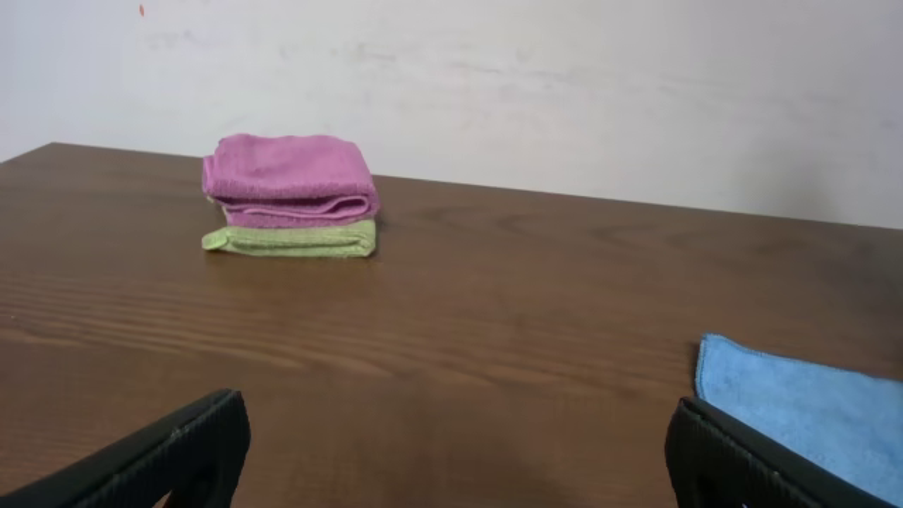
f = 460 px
> Would the NumPy slice img[:, img.shape[1] // 2:] include the purple cloth located at [289, 181]?
no
> A hand reaching in from which edge of the photo is more likely to knock the purple cloth located at [289, 181], right or left?
left
